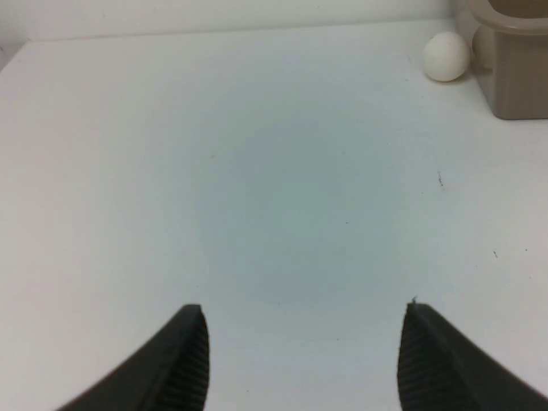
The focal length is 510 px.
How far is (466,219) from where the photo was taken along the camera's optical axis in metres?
0.326

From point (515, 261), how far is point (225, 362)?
0.176m

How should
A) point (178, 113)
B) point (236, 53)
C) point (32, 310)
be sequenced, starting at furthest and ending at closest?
point (236, 53) → point (178, 113) → point (32, 310)

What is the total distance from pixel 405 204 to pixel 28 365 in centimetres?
24.1

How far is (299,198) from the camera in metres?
0.354

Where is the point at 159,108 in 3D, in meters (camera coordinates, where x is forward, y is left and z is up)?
(0.457, 0.100, 0.085)

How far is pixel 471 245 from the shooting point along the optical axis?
0.309 meters

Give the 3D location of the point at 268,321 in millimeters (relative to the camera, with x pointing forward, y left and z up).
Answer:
(282, 3, -64)

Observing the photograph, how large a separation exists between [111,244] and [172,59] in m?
0.254

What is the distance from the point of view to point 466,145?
381 mm

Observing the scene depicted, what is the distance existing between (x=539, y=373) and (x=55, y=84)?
18.35 inches

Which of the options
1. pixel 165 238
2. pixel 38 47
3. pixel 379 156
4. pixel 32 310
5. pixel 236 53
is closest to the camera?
pixel 32 310

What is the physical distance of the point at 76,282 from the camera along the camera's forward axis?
31.5 cm

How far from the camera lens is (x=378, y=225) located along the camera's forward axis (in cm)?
32.8

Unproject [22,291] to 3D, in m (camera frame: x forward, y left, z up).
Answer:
(0.313, 0.149, -0.051)

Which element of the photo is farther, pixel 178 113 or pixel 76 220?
pixel 178 113

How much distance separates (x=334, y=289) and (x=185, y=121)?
217 mm

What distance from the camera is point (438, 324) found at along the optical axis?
10.2 cm

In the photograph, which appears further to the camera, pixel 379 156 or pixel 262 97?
pixel 262 97

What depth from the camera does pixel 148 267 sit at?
0.319m

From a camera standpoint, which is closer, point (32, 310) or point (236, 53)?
point (32, 310)

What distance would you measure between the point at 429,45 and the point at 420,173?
5.42 inches

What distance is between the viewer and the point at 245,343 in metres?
0.273
